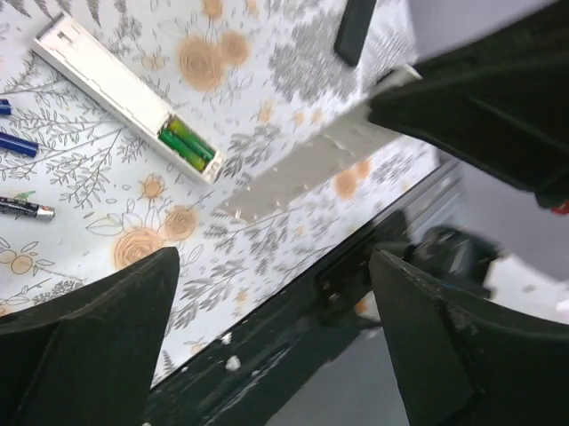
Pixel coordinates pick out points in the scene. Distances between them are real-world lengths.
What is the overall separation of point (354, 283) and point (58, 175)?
0.341 metres

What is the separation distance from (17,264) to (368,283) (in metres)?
0.377

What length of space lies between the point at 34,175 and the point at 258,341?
0.250 metres

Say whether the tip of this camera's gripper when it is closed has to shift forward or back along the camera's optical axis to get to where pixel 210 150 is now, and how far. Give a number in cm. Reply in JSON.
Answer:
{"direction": "forward", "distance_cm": 14.2}

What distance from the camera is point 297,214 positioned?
386mm

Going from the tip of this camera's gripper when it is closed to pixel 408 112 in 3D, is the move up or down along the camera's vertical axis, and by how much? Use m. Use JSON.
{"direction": "up", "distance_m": 0.060}

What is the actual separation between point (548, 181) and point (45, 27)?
0.292 m

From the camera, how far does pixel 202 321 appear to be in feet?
1.041

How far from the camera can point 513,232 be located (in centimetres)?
60.3

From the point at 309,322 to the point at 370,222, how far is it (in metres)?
0.159

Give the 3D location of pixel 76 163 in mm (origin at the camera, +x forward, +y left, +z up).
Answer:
(249, 144, 38)

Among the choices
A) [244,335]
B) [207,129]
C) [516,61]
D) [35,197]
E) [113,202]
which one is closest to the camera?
[516,61]

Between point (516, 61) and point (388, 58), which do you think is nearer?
point (516, 61)

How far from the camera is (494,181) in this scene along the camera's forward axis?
1.947 ft

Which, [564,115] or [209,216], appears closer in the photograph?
[564,115]

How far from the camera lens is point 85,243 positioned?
255mm

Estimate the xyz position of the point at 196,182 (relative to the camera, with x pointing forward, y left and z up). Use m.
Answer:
(0.308, 0.071, 0.030)

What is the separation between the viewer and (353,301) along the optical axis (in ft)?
1.455

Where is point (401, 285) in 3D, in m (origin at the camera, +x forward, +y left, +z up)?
(0.113, -0.040, -0.023)

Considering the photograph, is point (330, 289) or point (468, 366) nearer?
point (468, 366)

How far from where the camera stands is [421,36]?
21.70 inches

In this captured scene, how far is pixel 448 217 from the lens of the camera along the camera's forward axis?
61.5 centimetres

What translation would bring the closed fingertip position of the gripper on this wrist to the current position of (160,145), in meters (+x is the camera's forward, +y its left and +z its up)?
(0.118, 0.089, 0.073)

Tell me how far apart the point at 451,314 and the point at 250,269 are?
0.912 ft

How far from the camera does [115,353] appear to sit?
3.66 inches

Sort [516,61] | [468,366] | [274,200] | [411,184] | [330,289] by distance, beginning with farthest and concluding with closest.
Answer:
[411,184], [330,289], [274,200], [516,61], [468,366]

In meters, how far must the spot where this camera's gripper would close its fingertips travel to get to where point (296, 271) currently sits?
0.244
